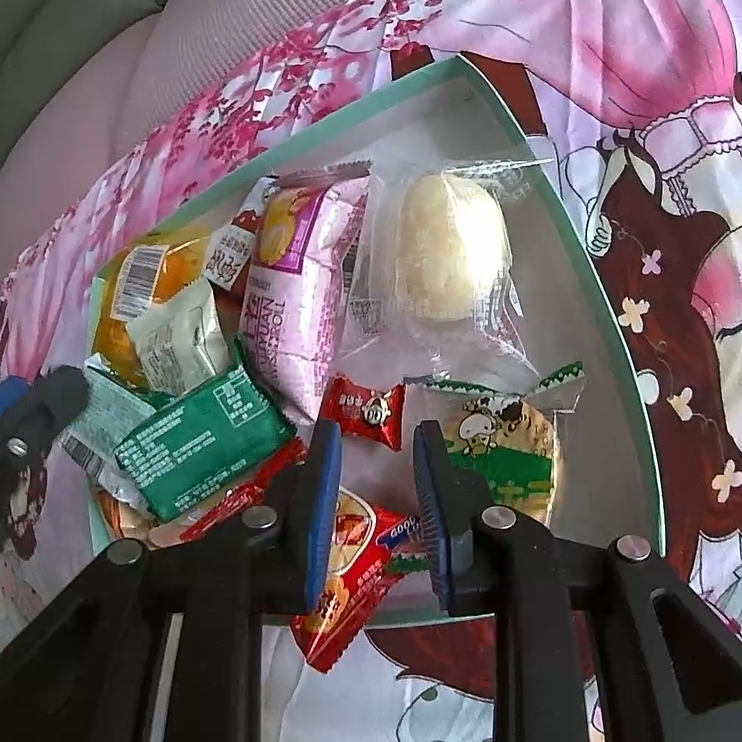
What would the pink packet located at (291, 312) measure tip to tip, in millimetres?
88
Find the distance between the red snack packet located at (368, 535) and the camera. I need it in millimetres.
140
